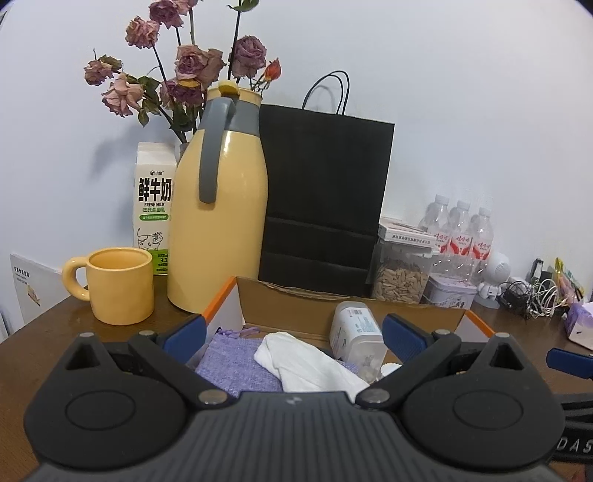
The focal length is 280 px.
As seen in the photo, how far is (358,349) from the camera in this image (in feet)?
0.829

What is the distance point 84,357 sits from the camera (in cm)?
7.1

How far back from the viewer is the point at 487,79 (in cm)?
47.5

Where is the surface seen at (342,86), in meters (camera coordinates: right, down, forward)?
(0.100, -0.343, 0.510)

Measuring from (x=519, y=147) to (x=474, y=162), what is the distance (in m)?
0.175

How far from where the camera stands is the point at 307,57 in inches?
19.62

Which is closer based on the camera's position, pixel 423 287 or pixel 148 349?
pixel 148 349

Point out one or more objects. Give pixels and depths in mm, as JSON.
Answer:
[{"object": "white cloth", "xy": [308, 365], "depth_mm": 209}]

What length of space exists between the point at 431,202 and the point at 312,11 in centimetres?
52.9

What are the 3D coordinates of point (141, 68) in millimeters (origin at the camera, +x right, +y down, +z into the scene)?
(-384, -451, 506)

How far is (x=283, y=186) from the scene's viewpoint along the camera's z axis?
469mm

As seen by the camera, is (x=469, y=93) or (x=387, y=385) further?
(x=469, y=93)

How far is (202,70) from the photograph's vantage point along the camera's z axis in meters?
0.334

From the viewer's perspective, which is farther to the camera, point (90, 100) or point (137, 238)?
point (90, 100)

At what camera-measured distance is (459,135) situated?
522mm

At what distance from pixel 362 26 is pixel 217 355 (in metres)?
0.685

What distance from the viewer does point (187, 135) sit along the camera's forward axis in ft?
1.497

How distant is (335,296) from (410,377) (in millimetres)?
270
